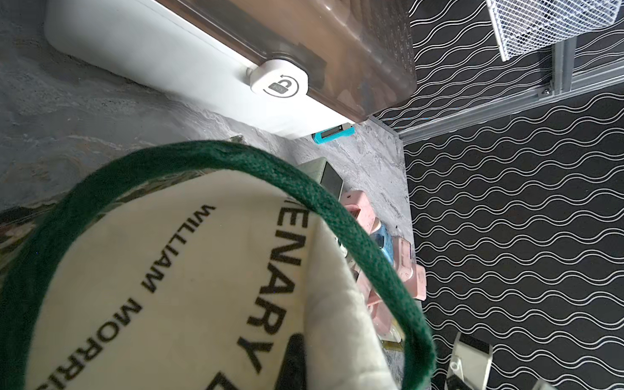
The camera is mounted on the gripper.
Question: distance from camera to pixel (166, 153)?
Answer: Estimated at 9.9 cm.

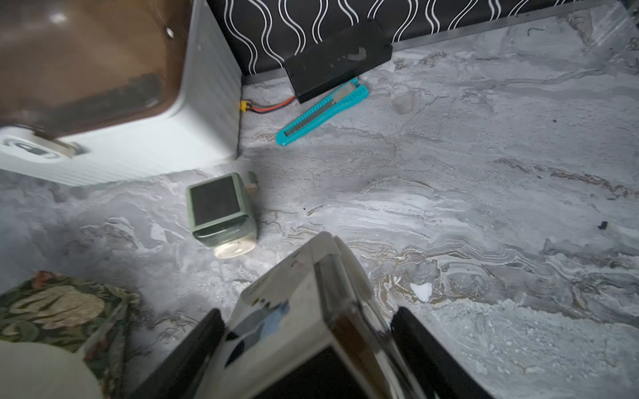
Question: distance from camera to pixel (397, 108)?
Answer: Estimated at 31.8 cm.

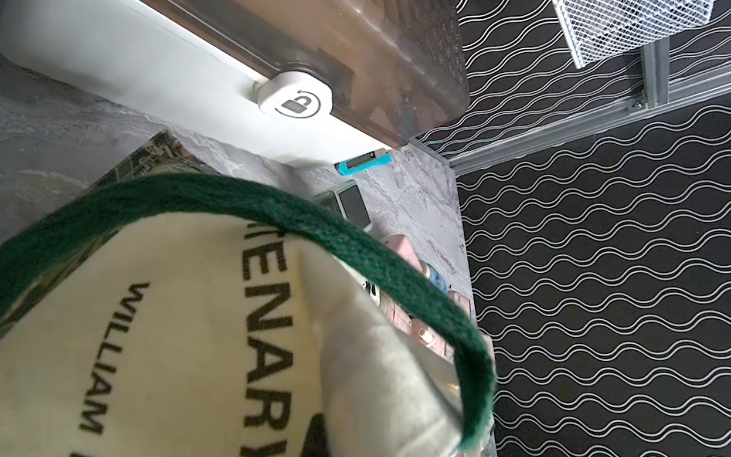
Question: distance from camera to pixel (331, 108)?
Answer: Estimated at 29.9 cm.

